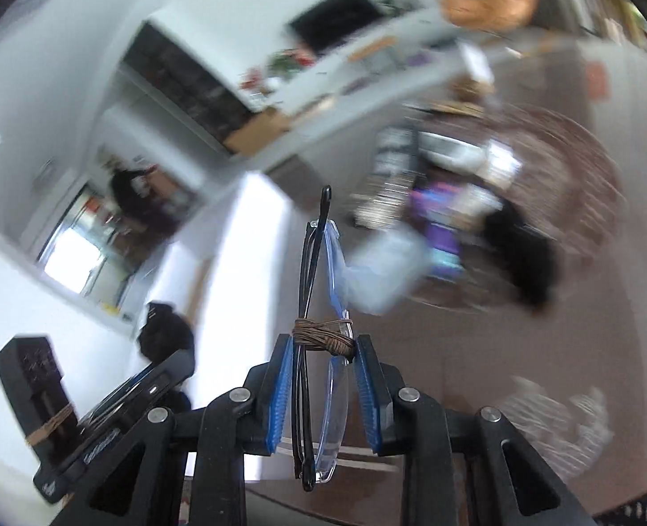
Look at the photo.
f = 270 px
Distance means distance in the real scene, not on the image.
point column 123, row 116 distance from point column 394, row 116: 4.45 m
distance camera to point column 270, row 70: 2.49 m
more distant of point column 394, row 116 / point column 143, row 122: point column 143, row 122
